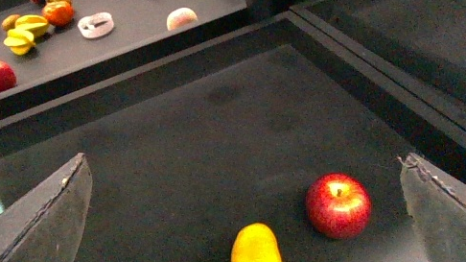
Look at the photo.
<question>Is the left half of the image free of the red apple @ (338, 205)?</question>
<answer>yes</answer>
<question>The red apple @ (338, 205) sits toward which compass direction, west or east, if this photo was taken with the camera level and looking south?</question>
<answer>west</answer>
